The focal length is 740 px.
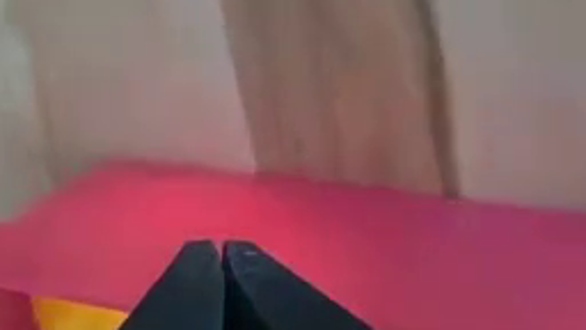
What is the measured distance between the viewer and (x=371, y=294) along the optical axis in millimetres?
133

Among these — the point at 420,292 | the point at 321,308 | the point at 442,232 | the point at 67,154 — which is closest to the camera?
the point at 321,308

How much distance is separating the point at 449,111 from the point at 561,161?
0.025m

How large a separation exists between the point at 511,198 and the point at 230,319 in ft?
0.327

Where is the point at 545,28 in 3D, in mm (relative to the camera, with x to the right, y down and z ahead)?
(49, -27, 155)

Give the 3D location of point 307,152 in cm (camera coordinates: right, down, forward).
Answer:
(0.3, -0.3, 17.2)

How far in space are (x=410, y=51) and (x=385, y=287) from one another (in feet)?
0.172

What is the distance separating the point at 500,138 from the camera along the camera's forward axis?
165 mm

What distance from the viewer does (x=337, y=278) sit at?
137 millimetres

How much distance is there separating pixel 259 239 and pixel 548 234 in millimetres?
57

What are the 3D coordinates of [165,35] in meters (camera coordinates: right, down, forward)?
(-0.029, -0.029, 0.166)

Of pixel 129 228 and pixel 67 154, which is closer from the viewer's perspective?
pixel 129 228

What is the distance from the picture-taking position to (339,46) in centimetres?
16.2

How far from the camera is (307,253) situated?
0.477 ft

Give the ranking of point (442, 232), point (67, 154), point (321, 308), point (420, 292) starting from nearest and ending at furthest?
1. point (321, 308)
2. point (420, 292)
3. point (442, 232)
4. point (67, 154)

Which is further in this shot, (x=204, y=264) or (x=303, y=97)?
(x=303, y=97)

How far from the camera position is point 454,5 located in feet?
0.511

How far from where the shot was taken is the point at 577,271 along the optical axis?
145mm

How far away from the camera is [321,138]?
6.72 inches

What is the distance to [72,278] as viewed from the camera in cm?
12.5

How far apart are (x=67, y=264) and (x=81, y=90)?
0.193 ft

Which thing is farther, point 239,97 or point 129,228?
point 239,97

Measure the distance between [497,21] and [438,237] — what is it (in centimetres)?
4.4
